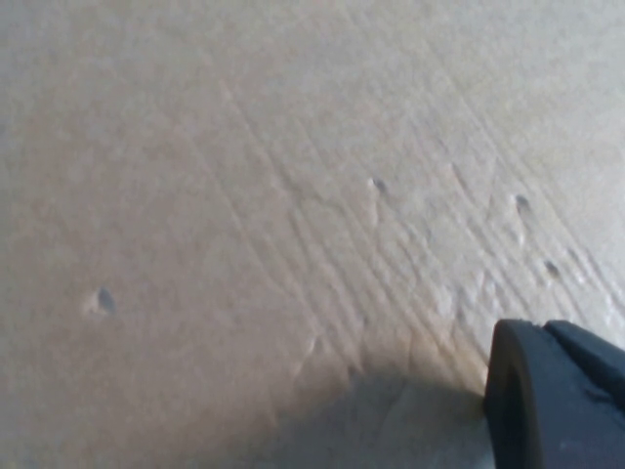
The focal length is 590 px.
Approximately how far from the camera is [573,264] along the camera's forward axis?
11.4 cm

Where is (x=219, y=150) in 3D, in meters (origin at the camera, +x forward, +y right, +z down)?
(0.100, -0.016, -0.015)

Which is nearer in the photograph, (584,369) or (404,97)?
(584,369)

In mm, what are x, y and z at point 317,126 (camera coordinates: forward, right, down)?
(108, 1, -21)

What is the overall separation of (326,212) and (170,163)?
27mm

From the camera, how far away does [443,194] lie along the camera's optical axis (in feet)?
0.363

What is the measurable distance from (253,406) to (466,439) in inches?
1.34

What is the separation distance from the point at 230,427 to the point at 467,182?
0.063 meters

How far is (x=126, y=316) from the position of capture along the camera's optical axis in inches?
3.34

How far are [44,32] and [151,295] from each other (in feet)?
0.164

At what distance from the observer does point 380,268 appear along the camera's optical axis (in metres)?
0.100

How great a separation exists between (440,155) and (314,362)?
49mm

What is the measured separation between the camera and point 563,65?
13.6 cm

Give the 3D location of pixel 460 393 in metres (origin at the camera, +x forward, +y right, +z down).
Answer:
(0.095, 0.023, 0.025)

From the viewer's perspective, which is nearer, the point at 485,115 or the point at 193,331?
the point at 193,331

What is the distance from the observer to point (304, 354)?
9.0cm

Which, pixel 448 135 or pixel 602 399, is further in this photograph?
pixel 448 135

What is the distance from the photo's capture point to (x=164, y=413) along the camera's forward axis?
81 mm

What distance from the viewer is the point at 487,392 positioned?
97mm

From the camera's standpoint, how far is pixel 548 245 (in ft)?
0.373
